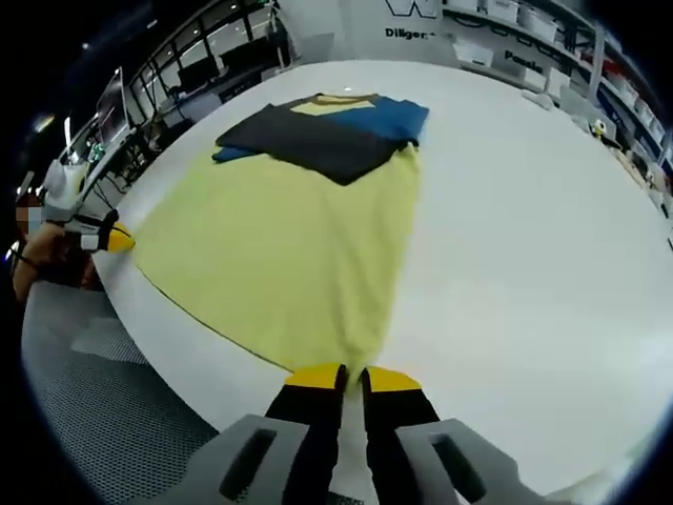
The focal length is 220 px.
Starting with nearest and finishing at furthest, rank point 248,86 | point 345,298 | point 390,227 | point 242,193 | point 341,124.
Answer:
point 345,298 < point 390,227 < point 242,193 < point 341,124 < point 248,86

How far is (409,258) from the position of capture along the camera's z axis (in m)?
0.151

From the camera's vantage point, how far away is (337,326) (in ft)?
0.433

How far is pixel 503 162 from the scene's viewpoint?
205 mm

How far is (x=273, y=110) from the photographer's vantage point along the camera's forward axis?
1.114ft

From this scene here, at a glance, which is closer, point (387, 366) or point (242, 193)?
point (387, 366)

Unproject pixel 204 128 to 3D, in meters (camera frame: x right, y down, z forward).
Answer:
(-0.375, -0.350, 0.405)

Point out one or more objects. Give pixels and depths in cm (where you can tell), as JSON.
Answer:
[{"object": "grey mesh floor", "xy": [95, 400]}, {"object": "white table", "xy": [526, 242], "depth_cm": 14.7}, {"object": "T-shirt", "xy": [284, 237], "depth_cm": 17.2}]

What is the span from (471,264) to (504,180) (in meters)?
0.131

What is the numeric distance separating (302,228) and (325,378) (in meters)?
0.119

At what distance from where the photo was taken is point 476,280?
137mm

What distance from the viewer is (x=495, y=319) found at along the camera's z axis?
121 mm

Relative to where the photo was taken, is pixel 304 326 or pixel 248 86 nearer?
pixel 304 326

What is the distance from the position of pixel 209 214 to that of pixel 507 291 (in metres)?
0.286

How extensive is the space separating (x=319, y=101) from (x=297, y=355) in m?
0.418

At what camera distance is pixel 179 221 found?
0.209 meters

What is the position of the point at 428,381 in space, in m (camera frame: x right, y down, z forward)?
(0.046, 0.068, 0.109)

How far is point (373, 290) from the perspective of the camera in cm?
14.2
